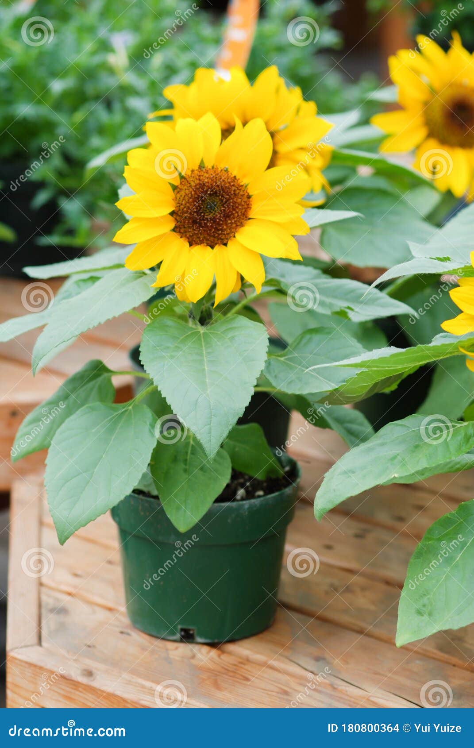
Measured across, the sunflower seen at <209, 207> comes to one hundred forty millimetres.
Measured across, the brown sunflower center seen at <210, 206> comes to sixty-two millimetres.
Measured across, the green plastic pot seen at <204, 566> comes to one hundred thirty-eight millimetres.
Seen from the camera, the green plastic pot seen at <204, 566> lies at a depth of one thousand nine millimetres.
